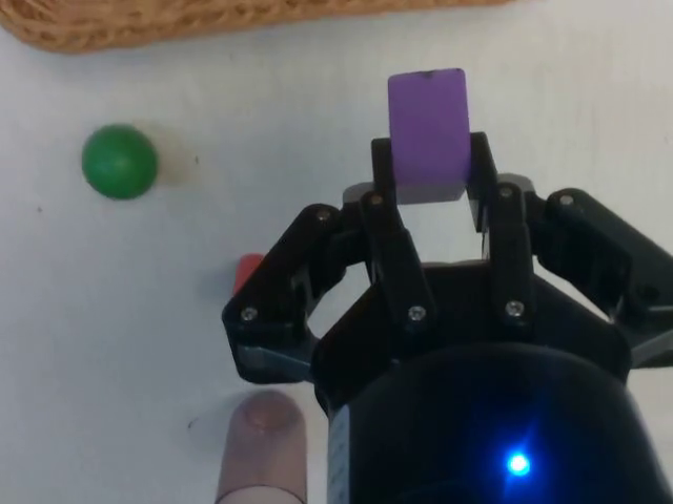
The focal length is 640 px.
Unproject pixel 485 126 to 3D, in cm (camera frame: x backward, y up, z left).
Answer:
(-41.0, 8.7, -9.4)

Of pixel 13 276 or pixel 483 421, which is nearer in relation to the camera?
pixel 483 421

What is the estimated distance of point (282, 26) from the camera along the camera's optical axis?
0.38 metres

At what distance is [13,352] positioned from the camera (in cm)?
50.5

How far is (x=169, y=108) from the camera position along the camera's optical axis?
1.316 feet

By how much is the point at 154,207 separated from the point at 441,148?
0.931 feet

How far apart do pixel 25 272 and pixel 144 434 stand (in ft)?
0.59

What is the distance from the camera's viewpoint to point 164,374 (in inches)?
20.57

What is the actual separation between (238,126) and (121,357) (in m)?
0.22

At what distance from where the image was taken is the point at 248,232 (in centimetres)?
45.0

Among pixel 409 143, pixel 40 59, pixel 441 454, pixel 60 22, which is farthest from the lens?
pixel 40 59

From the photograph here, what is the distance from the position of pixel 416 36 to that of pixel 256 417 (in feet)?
1.05

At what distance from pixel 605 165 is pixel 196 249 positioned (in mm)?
285

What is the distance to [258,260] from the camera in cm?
44.4

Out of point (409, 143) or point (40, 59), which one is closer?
point (409, 143)

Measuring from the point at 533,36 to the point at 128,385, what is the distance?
0.40m

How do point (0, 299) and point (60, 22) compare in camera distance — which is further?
point (0, 299)

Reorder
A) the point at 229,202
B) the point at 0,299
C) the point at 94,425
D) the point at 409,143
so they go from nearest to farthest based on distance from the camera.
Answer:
the point at 409,143, the point at 229,202, the point at 0,299, the point at 94,425

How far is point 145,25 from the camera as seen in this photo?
312mm

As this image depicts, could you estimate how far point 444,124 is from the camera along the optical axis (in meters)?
0.20

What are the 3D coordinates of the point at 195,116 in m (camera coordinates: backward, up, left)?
(-0.404, 0.093, 0.090)

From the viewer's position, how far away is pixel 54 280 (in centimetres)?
47.0

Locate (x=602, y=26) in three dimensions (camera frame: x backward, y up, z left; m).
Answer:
(-0.377, 0.138, -0.154)
